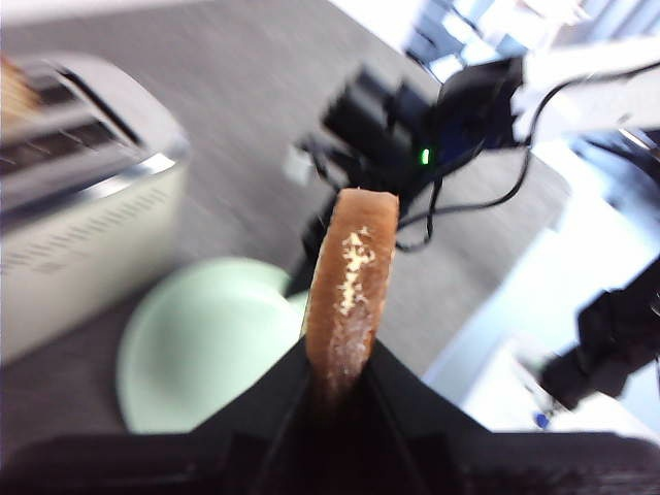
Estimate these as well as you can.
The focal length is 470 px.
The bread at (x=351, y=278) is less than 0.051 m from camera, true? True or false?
False
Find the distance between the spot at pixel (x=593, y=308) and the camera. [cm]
~49.3 cm
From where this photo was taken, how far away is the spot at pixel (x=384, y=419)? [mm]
~88 mm
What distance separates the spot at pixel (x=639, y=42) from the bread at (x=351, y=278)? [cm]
~31.2 cm
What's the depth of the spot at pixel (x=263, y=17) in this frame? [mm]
~914 mm
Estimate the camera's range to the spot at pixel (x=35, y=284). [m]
~0.331 m
